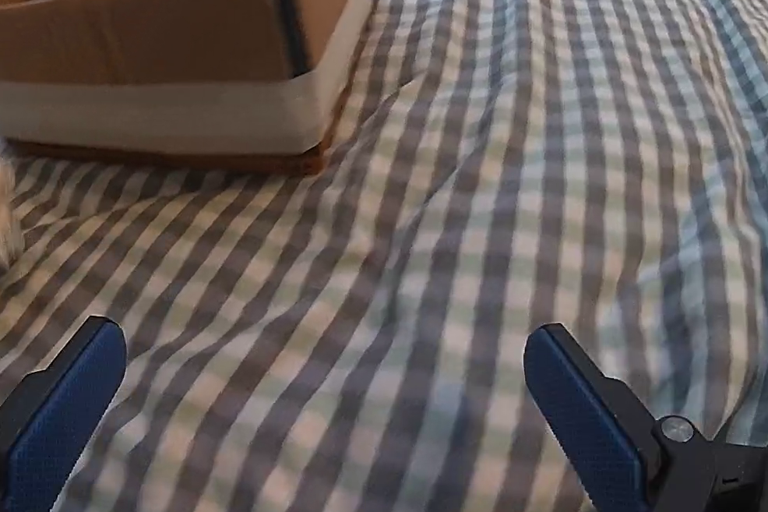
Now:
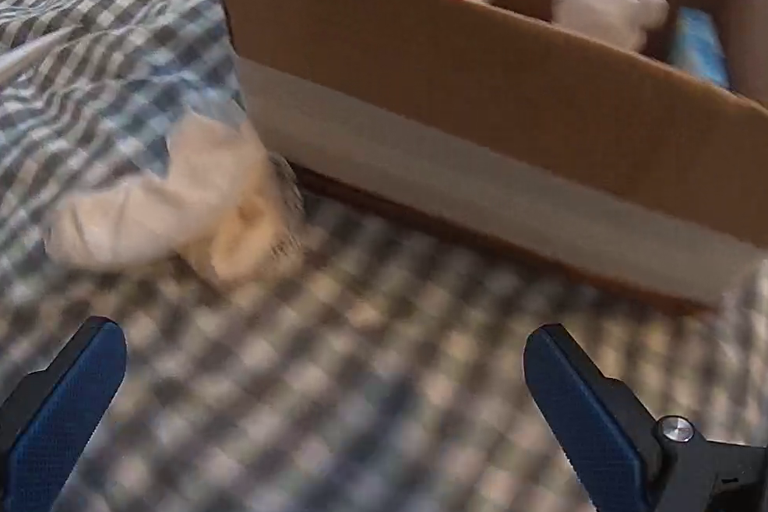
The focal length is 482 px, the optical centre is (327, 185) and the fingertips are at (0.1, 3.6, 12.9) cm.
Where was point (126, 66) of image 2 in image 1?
out of view
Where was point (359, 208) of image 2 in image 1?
[66, 158]
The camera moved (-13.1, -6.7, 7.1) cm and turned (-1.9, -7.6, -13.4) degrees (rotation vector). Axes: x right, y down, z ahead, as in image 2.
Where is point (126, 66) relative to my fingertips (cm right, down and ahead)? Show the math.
Same point in image 1: out of view, so can't triangulate
Estimated depth ≈ 23.2 cm
Right of the camera ≈ -10.6 cm
Down from the camera ≈ -6.2 cm
From the fingertips = (right, down, depth) - fingertips = (-10.6, -6.2, 23.2) - (0.1, 3.6, 12.9) = (-10.7, -9.8, 10.3) cm
Is that point where the fingertips would close? no
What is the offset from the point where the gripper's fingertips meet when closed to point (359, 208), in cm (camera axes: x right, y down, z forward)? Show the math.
Same point in image 1: (66, 158)
Lens distortion: too large to triangulate
Estimated depth ≈ 19.8 cm
Right of the camera = (x - centre x) · depth / focal length = (359 - 327) · 19.8 / 482 = 1.3 cm
Down from the camera = (y - centre y) · depth / focal length = (208 - 185) · 19.8 / 482 = 0.9 cm
From the fingertips = (right, down, depth) - fingertips = (1.3, 0.9, 19.8) - (0.1, 3.6, 12.9) = (1.2, -2.7, 6.9) cm
Is that point where the fingertips would close? no
